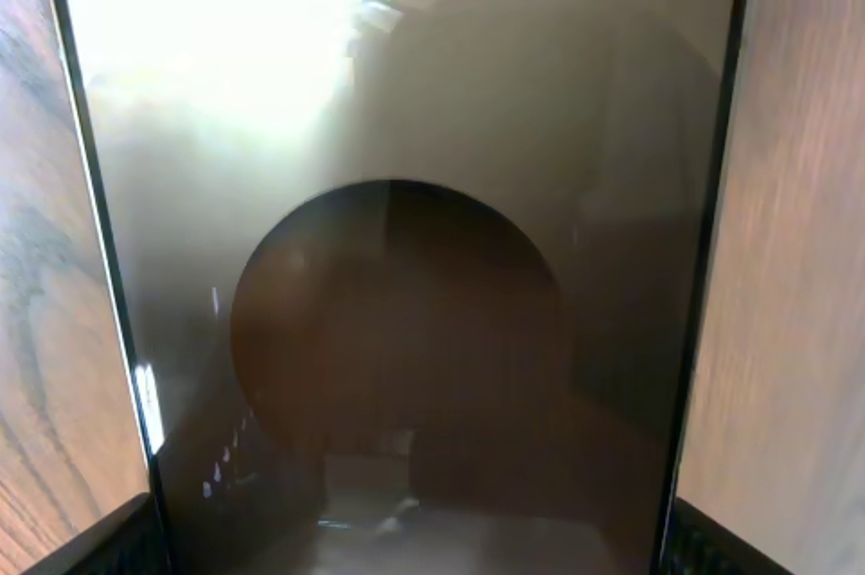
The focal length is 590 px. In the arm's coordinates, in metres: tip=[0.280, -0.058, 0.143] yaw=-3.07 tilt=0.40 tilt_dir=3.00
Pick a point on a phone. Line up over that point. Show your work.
Phone: pixel (403, 324)
Spot straight below the gripper: (417, 530)
Gap right in the image ~ 0.001 m
Gap up in the image ~ 0.035 m
Image right, in the arm's axes = (cos(yaw), sin(yaw)) = (cos(-3.07), sin(-3.07)) = (-0.997, -0.072)
Image up, in the arm's axes = (-sin(yaw), cos(yaw)) = (0.072, -0.997)
Move = gap right * image right + gap up * image up = 0.001 * (-0.997, -0.072) + 0.035 * (0.072, -0.997) = (0.002, -0.035) m
Target = tip + move = (0.280, -0.058) + (0.002, -0.035) = (0.282, -0.093) m
Distance to move = sqrt(0.002**2 + (-0.035)**2) = 0.035 m
Lined up to begin with (within 0.02 m)? 0.035 >= 0.02, so no
